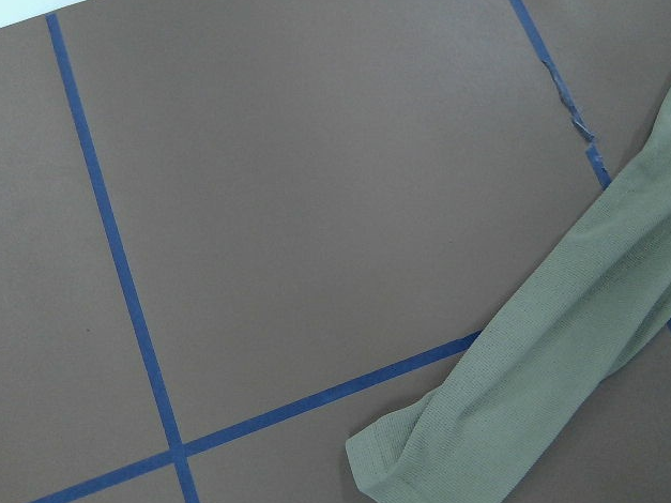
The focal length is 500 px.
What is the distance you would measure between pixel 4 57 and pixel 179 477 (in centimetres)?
38.4

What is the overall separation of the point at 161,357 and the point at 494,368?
25.4cm

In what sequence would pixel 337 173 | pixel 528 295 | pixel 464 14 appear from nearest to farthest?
pixel 528 295 < pixel 337 173 < pixel 464 14

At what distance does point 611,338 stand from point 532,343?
6.3cm

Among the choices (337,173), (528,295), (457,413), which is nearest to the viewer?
(457,413)

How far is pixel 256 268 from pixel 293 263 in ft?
0.099

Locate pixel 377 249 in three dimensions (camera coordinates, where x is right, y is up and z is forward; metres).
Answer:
(0.034, 0.001, 0.404)

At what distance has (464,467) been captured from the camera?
36.6cm

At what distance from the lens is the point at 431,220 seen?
409 millimetres

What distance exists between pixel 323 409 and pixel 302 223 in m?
0.148

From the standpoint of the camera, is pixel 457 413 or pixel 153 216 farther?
pixel 153 216

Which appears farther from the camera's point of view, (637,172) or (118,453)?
(637,172)

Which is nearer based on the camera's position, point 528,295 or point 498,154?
point 528,295

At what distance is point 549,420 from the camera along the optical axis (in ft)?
1.216

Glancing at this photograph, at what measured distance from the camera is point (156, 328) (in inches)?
15.36

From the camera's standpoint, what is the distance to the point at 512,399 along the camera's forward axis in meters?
0.376

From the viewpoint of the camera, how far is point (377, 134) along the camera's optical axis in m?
0.423

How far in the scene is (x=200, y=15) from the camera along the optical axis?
0.443m

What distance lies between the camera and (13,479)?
0.366 m

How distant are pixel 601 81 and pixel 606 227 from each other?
0.135m

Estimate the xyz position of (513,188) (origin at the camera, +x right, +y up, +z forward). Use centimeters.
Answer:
(14.8, 5.2, 41.5)

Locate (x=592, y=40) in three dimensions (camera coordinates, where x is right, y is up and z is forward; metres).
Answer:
(0.229, 0.188, 0.442)

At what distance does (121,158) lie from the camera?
416 mm
